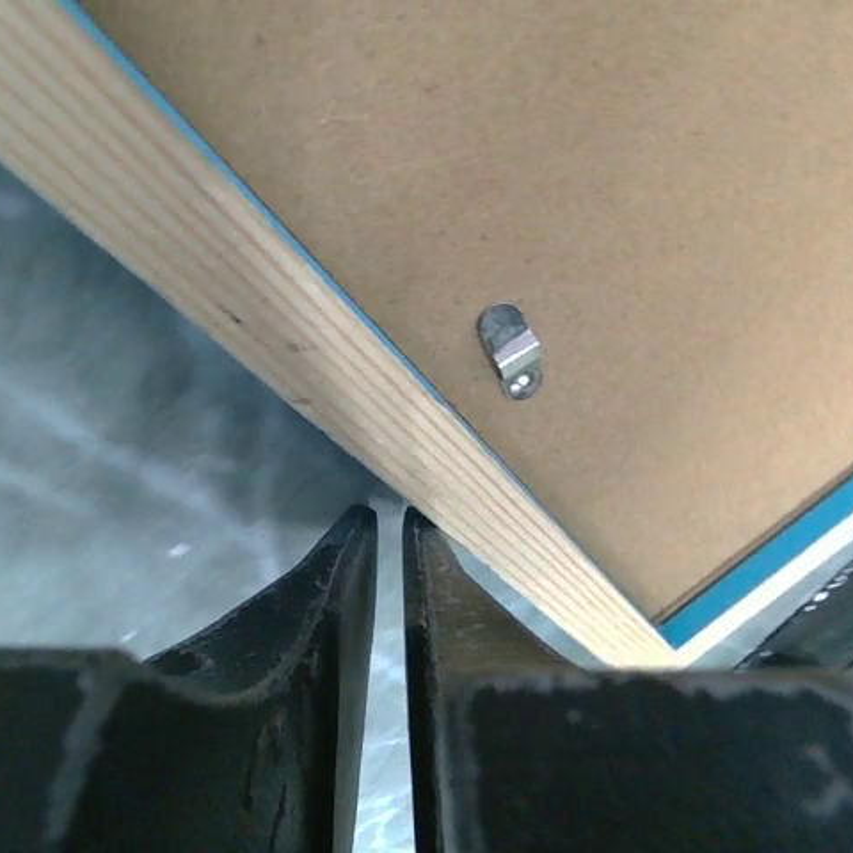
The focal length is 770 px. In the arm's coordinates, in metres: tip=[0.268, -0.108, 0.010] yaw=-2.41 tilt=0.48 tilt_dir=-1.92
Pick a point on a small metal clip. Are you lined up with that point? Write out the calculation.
Small metal clip: pixel (512, 345)
Spot straight below the gripper: (387, 520)
Gap right in the picture ≈ 0.021 m
Gap up in the picture ≈ 0.037 m
Picture right, in the arm's axes = (cos(yaw), sin(yaw)) = (cos(-2.41), sin(-2.41)) = (-0.744, -0.668)
Picture up, in the arm's axes = (-sin(yaw), cos(yaw)) = (0.668, -0.744)
Move = gap right × picture right + gap up × picture up = 0.021 × (-0.744, -0.668) + 0.037 × (0.668, -0.744) = (0.009, -0.042) m
Target = tip + move = (0.268, -0.108) + (0.009, -0.042) = (0.277, -0.150) m
Length of the move = √(0.009² + (-0.042)²) = 0.043 m
Lined up (within 0.02 m)? 0.043 ≥ 0.02, so no
